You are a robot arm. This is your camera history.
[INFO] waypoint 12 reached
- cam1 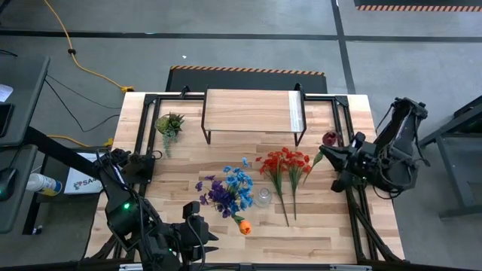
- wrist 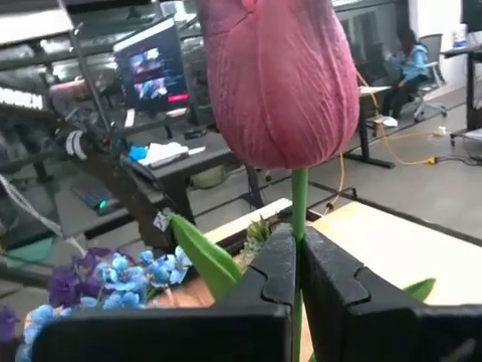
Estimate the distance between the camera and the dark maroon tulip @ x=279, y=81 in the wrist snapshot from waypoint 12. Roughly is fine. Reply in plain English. 8 centimetres, roughly.
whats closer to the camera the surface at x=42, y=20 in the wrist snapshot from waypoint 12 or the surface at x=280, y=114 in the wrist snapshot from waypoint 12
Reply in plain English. The surface at x=280, y=114 in the wrist snapshot from waypoint 12 is the nearer one.
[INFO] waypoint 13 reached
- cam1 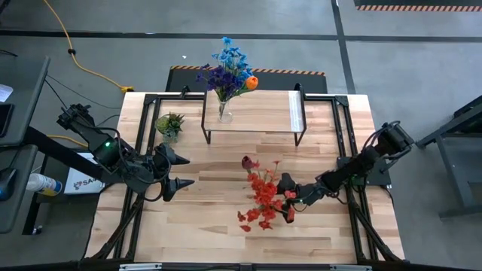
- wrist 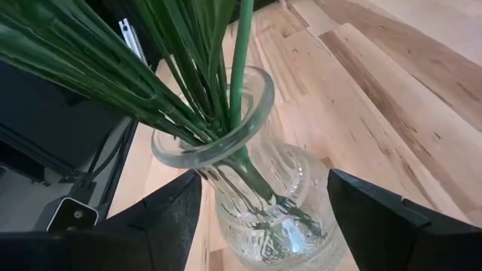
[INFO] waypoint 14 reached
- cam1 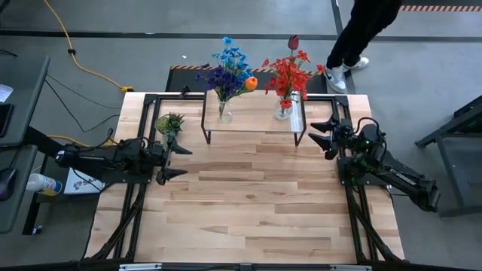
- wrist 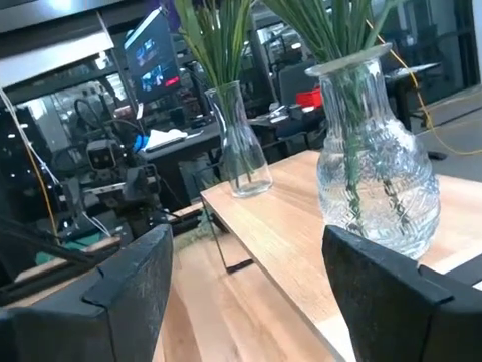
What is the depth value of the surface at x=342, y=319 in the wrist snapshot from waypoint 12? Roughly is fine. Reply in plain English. Around 6 centimetres.
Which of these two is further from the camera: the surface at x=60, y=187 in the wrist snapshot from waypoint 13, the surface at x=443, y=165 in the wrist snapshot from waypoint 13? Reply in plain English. The surface at x=60, y=187 in the wrist snapshot from waypoint 13 is further.
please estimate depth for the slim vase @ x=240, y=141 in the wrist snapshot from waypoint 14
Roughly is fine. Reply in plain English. Looks like 41 centimetres.
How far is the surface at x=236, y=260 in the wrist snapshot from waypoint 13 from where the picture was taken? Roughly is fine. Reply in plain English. Approximately 19 centimetres.
